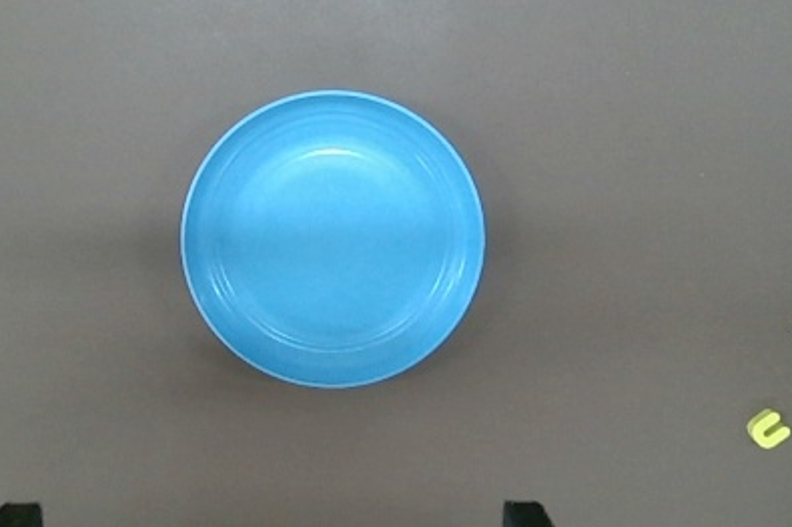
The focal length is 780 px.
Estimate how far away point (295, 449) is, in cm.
55.7
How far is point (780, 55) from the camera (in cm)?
51.3
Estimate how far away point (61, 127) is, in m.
0.514
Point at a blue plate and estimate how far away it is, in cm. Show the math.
Pixel: (333, 217)
Edge pixels: (183, 238), (484, 238)
Size in pixels = 484 − 183 = 301 px
Real size ≈ 19.6 cm
Depth = focal length × real size ÷ size in pixels = 780 × 19.6 ÷ 301 = 50.8 cm
